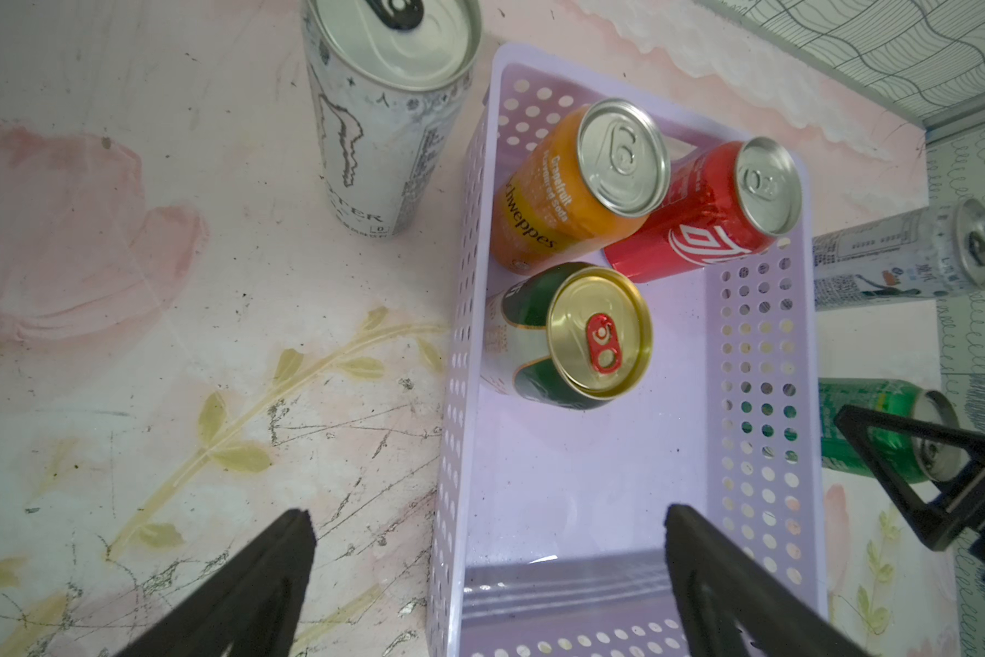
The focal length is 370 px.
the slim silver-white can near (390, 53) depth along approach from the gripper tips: 7cm
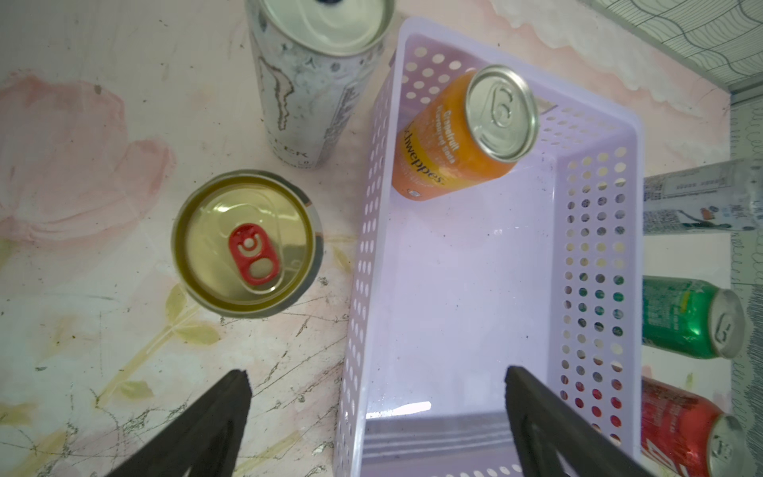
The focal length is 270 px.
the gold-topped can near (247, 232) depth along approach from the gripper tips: 4cm
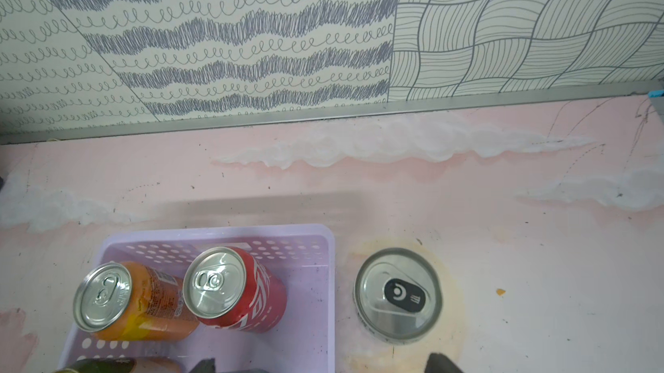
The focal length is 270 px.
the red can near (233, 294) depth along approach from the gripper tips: 10cm
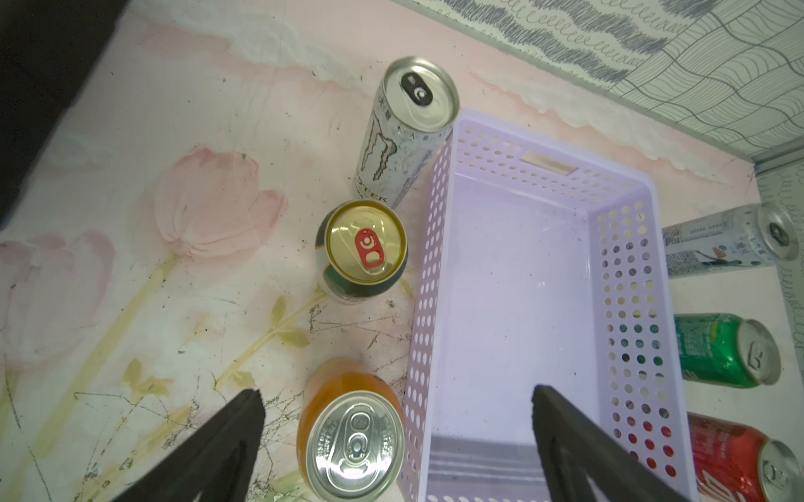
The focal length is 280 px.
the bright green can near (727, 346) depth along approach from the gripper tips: 13cm
